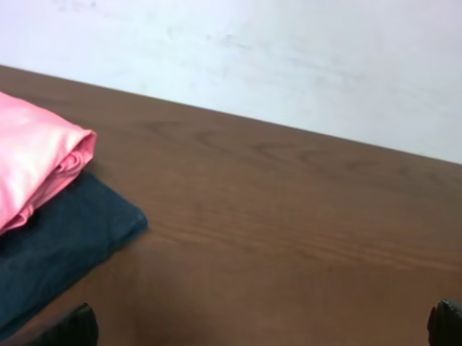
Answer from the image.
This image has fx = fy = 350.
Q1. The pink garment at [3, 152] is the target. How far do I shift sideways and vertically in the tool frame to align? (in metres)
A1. left: 0.239 / down: 0.033

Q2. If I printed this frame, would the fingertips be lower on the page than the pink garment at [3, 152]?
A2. yes

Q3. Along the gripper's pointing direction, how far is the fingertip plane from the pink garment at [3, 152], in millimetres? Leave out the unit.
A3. 232

